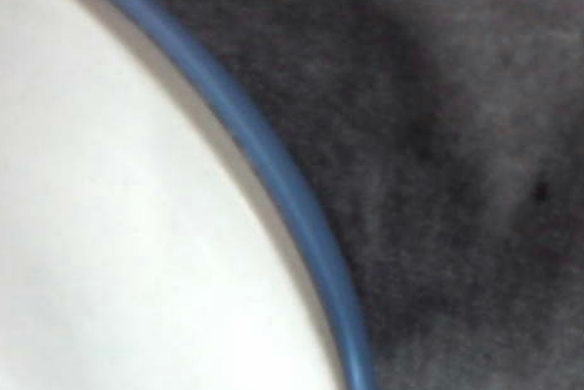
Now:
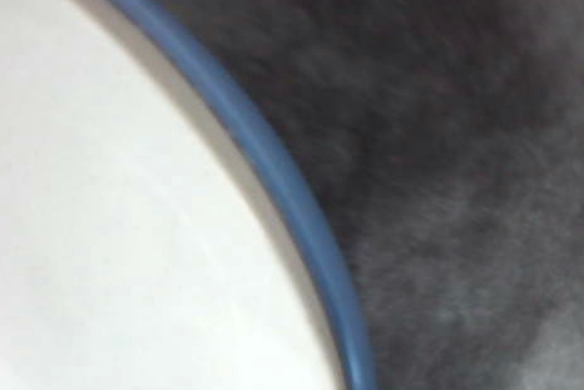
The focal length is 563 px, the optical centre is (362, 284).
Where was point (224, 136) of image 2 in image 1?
moved
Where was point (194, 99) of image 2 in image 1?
moved
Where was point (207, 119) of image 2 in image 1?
moved
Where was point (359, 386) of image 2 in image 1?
moved
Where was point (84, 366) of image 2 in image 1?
out of view
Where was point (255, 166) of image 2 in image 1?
moved
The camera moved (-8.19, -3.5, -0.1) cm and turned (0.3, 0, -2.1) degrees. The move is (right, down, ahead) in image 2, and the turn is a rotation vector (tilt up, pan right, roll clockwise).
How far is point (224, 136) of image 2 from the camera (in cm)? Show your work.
Match in image 1: it moved, so can't triangulate
Estimated depth ~ 10.0 cm
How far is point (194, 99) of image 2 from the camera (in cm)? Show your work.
Match in image 1: it moved, so can't triangulate
Estimated depth ~ 10.0 cm
